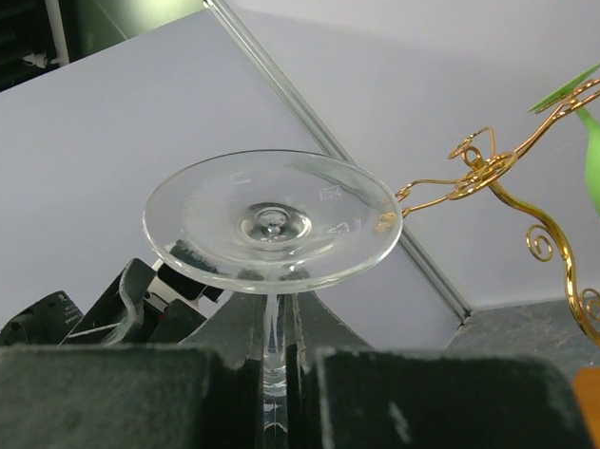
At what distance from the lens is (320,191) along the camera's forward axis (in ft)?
0.37

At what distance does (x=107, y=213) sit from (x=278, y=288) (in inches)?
29.21

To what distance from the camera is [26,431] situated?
0.097 feet

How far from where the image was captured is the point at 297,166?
0.12 metres

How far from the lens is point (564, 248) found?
16.34 inches

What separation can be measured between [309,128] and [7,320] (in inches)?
27.42

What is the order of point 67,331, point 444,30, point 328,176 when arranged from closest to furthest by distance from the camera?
point 328,176, point 67,331, point 444,30

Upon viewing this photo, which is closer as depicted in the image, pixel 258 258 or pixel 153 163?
pixel 258 258

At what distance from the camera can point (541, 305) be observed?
748mm

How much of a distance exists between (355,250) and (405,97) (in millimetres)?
720

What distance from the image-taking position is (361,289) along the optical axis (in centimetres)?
90.1

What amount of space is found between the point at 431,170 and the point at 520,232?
19.3 centimetres

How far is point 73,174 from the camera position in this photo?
74.1 centimetres

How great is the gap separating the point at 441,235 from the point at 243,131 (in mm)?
483

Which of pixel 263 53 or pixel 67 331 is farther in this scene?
pixel 263 53

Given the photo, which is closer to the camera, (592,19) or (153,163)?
(592,19)

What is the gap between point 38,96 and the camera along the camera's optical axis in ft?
2.47

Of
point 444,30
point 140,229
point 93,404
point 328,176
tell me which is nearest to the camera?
point 93,404

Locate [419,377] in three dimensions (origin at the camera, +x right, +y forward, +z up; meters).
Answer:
(0.010, 0.034, -0.012)

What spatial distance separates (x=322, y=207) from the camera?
110 millimetres

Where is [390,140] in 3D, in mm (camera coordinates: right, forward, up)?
(182, 839, 171)

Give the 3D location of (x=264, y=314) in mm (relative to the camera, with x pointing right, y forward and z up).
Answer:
(-8, 95, -21)

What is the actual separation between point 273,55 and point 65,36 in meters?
1.70
